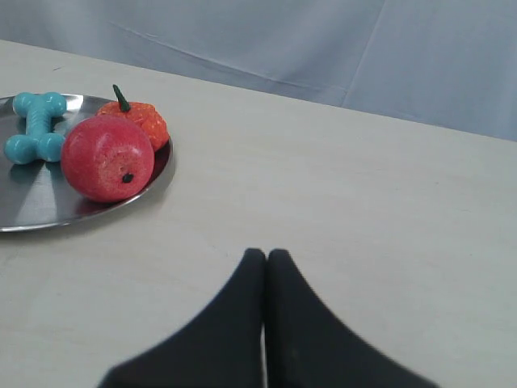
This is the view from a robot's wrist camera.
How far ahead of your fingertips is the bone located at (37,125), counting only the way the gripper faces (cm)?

approximately 33.5 cm

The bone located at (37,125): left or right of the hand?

left

